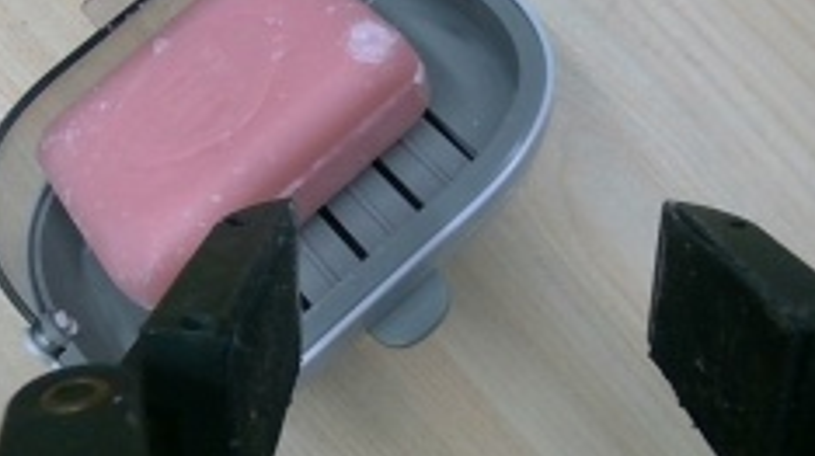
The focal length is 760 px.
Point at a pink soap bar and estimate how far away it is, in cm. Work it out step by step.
Location: (235, 116)
Endpoints: (89, 250), (368, 9)
Apparent size = sqrt((368 - 89)**2 + (250 - 9)**2) = 369 px
True size ~ 7.9 cm
Distance = focal length * true size / apparent size = 760 * 7.9 / 369 = 16.3 cm
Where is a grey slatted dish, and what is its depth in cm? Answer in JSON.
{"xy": [496, 109], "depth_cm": 18.6}
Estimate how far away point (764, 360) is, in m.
0.077
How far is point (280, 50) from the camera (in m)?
0.164
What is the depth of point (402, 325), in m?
0.173
